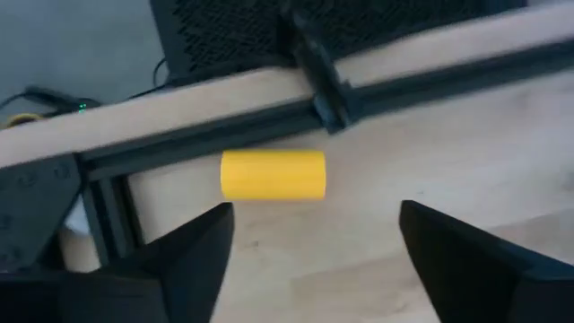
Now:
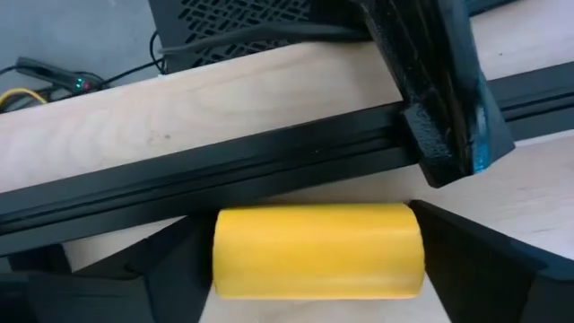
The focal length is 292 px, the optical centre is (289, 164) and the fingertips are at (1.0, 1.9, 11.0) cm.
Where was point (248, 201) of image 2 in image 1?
[237, 147]
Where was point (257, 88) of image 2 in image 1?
[241, 92]
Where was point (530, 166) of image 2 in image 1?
[387, 130]
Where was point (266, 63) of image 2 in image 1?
[246, 79]
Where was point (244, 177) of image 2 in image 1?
[235, 135]
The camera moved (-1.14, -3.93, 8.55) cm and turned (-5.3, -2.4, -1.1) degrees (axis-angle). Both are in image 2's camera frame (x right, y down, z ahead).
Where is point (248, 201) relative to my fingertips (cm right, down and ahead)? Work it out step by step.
In image 1: (237, 147)
Lens distortion: small
Corrected for the turn = (237, 147) rotated by (5.3, 2.4, 1.1) degrees = (250, 119)
Shift in y = 119 - 201 = -82 px
Pixels from centre = 119 - 164 = -45 px
Depth = (focal length · move down - pixels from centre · move ahead) / shift = (292 · (-3.93) - (-45) · 8.55) / (-82) = (-1147.56 - (-384.75)) / (-82) = -762.81 / (-82) = 9.3 cm
Right of the camera = (x - centre x) · depth / focal length = (248 - 289) · 9.3 / 292 = -1.3 cm
Down from the camera = (y - centre y) · depth / focal length = (201 - 164) · 9.3 / 292 = 1.2 cm
From the fingertips = (right, down, depth) - fingertips = (-1.3, 1.2, 9.3) - (1.0, 1.9, 11.0) = (-2.3, -0.7, -1.7) cm
Between the fingers? maybe
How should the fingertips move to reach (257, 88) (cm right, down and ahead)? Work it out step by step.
In image 1: (241, 92)
Lens distortion: small
Corrected for the turn = (241, 92) rotated by (5.3, 2.4, 1.1) degrees = (254, 62)
Shift in y = 62 - 88 = -26 px
Pixels from centre = 62 - 164 = -102 px
Depth = (focal length · move down - pixels from centre · move ahead) / shift = (292 · (-3.93) - (-102) · 8.55) / (-26) = (-1147.56 - (-872.1)) / (-26) = -275.46 / (-26) = 10.6 cm
Right of the camera = (x - centre x) · depth / focal length = (257 - 289) · 10.6 / 292 = -1.2 cm
Down from the camera = (y - centre y) · depth / focal length = (88 - 164) · 10.6 / 292 = -2.8 cm
From the fingertips = (right, down, depth) - fingertips = (-1.2, -2.8, 10.6) - (1.0, 1.9, 11.0) = (-2.2, -4.7, -0.4) cm
Between the fingers? no
